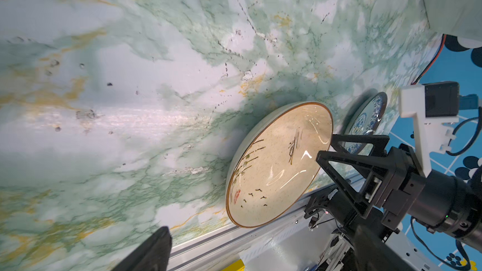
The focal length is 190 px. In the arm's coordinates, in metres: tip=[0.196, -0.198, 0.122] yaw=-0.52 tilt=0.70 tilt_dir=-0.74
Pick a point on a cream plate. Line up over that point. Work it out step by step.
Cream plate: pixel (275, 167)
Where the gripper would land: (180, 133)
Gap right in the image ≈ 0.113 m
Gap up in the image ≈ -0.106 m
Image right, in the arm's axes = (cos(yaw), sin(yaw)) = (cos(-0.52), sin(-0.52)) = (0.868, -0.497)
Image up, in the arm's axes = (-sin(yaw), cos(yaw)) = (0.497, 0.868)
Move = gap right * image right + gap up * image up = 0.113 * (0.868, -0.497) + (-0.106) * (0.497, 0.868) = (0.045, -0.148) m
Goal = tip + move = (0.196, -0.198) + (0.045, -0.148) = (0.241, -0.346) m
Length of the move = sqrt(0.045^2 + (-0.148)^2) = 0.155 m
Lined up before the move (within 0.02 m)? 0.155 >= 0.02, so no
